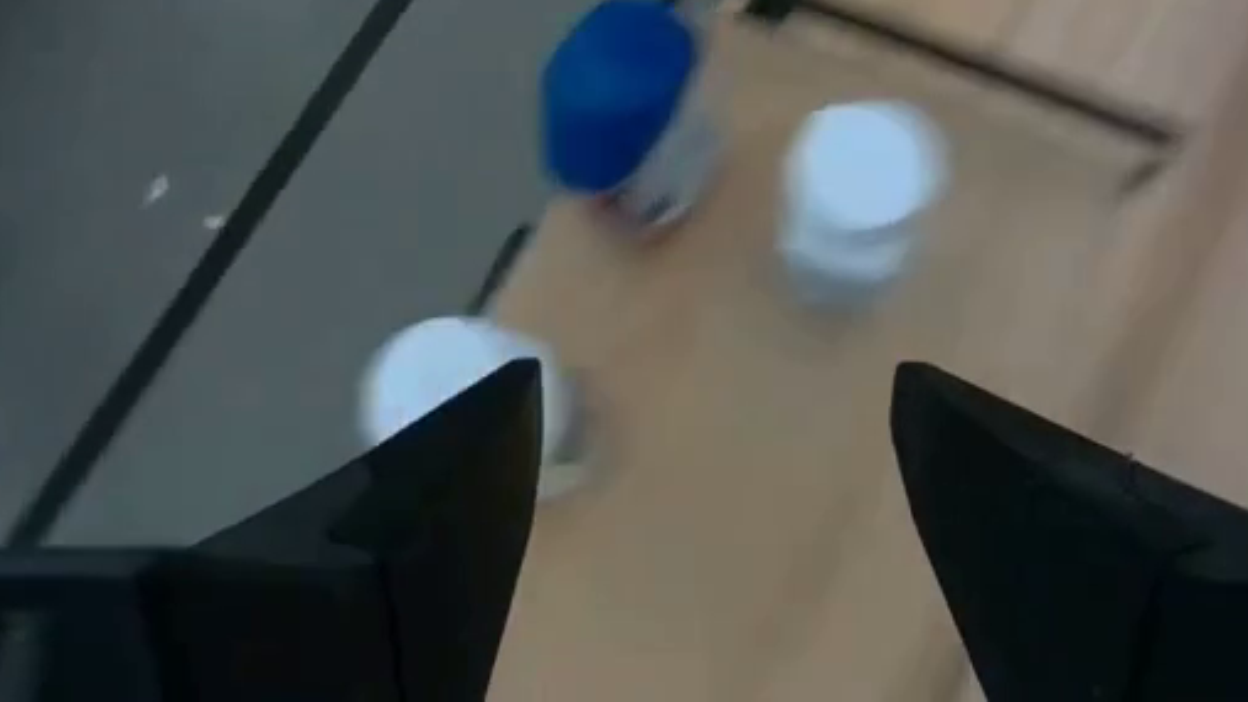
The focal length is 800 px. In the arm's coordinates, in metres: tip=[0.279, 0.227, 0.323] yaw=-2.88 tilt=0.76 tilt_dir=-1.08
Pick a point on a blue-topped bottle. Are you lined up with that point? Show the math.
Blue-topped bottle: at (624, 126)
Where the gripper would land if lowered straight down: (804, 514)
Offset right in the image ≈ -0.041 m
Offset up in the image ≈ 0.102 m
Image right, in the arm's axes = (cos(yaw), sin(yaw)) = (cos(-2.88), sin(-2.88)) = (-0.966, -0.259)
Image up, in the arm's axes = (-sin(yaw), cos(yaw)) = (0.259, -0.966)
Move = offset right × image right + offset up × image up = -0.041 × (-0.966, -0.259) + 0.102 × (0.259, -0.966) = (0.066, -0.088) m
Target = tip + move = (0.279, 0.227) + (0.066, -0.088) = (0.345, 0.139) m
Length of the move = √(0.066² + (-0.088)²) = 0.110 m
Lined up (within 0.02 m)? 0.110 ≥ 0.02, so no
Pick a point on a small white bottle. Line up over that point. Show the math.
Small white bottle: at (865, 173)
Where the gripper would land if lowered straight down: (804, 514)
Offset right in the image ≈ 0.027 m
Offset up in the image ≈ 0.082 m
Image right, in the arm's axes = (cos(yaw), sin(yaw)) = (cos(-2.88), sin(-2.88)) = (-0.966, -0.259)
Image up, in the arm's axes = (-sin(yaw), cos(yaw)) = (0.259, -0.966)
Move = offset right × image right + offset up × image up = 0.027 × (-0.966, -0.259) + 0.082 × (0.259, -0.966) = (-0.005, -0.086) m
Target = tip + move = (0.279, 0.227) + (-0.005, -0.086) = (0.274, 0.141) m
Length of the move = √((-0.005)² + (-0.086)²) = 0.086 m
Lined up before moving (within 0.02 m)? 0.086 ≥ 0.02, so no
